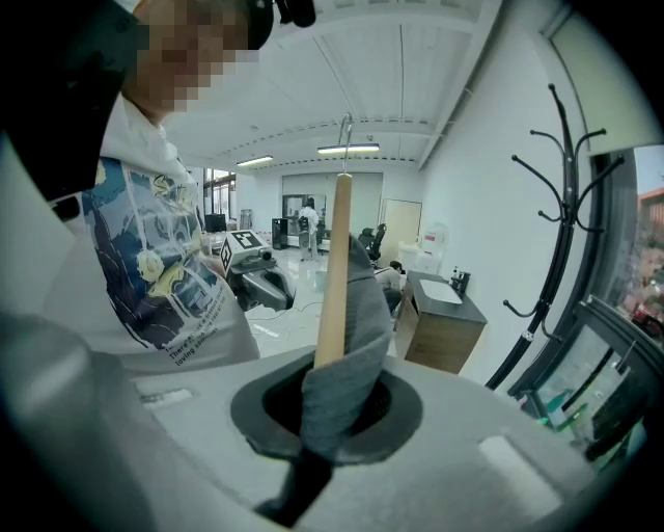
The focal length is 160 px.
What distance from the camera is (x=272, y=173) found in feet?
16.031

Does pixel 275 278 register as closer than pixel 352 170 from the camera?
Yes

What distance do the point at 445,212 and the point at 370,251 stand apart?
1739mm

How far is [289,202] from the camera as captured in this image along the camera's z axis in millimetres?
5059

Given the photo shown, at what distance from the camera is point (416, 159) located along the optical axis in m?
3.383

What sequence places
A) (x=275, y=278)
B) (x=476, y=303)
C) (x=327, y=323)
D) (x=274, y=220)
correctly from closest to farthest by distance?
(x=327, y=323) → (x=275, y=278) → (x=476, y=303) → (x=274, y=220)

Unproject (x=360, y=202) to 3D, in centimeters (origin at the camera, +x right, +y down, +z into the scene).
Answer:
(77.8, -188.8, 439.5)

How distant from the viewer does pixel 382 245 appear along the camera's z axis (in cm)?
408.0

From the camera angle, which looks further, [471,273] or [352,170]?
[352,170]

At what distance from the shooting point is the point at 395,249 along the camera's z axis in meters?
3.996

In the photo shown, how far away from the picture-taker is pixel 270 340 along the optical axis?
1.482 meters

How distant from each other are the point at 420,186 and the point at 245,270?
4.704 metres

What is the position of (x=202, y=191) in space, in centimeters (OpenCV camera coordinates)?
(-567.0, -319.9, 517.3)

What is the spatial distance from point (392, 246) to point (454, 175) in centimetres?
255.9

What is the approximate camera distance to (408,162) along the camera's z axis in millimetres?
3613

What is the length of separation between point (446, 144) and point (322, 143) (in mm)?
2651

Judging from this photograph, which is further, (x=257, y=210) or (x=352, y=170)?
(x=257, y=210)

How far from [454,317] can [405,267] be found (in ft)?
6.593

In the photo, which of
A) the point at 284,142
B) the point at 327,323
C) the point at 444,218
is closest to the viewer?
the point at 327,323

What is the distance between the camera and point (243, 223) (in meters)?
5.585

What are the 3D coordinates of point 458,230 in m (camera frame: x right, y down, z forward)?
(1.365, -0.394, 1.435)

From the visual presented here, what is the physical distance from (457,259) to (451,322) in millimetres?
919

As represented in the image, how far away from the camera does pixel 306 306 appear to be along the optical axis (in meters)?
2.147
